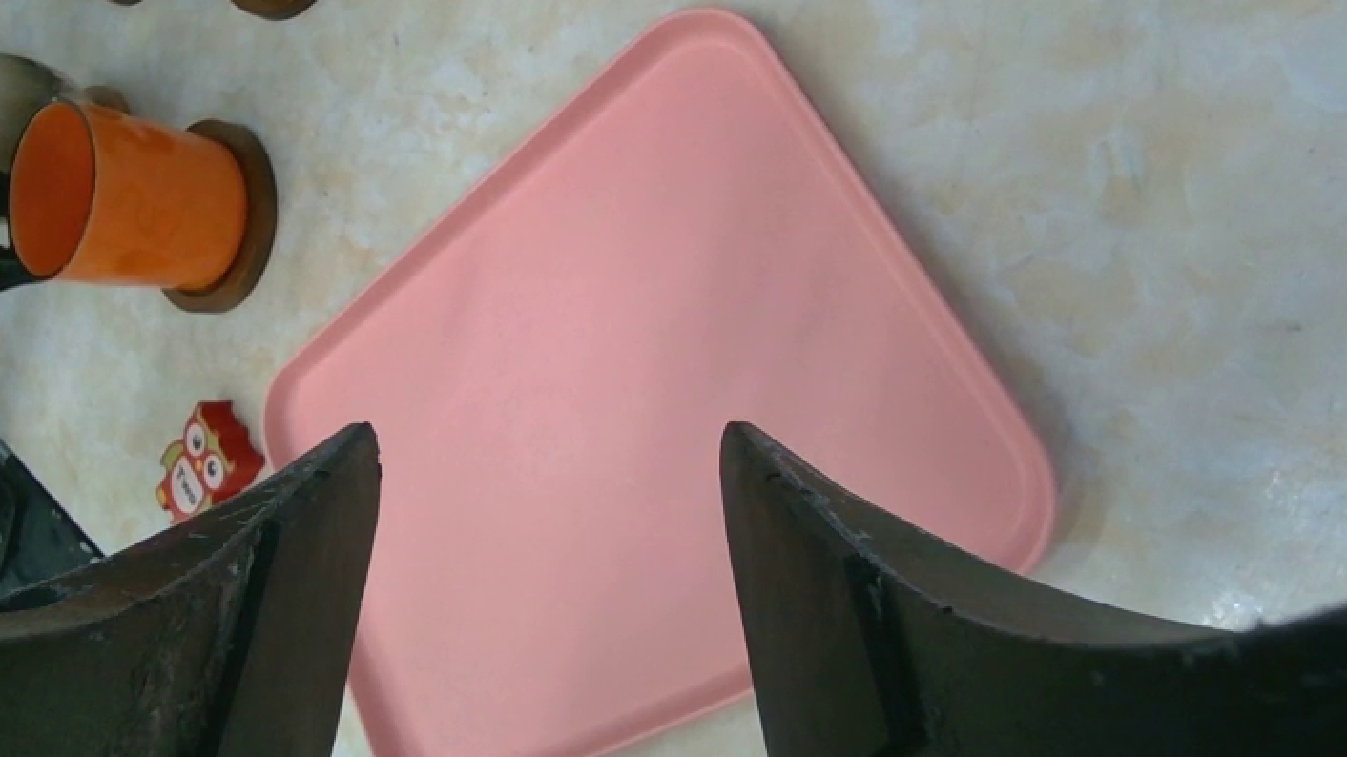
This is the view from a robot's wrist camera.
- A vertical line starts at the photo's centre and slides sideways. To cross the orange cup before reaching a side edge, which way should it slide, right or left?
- Left
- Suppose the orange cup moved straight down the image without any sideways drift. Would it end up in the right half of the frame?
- No
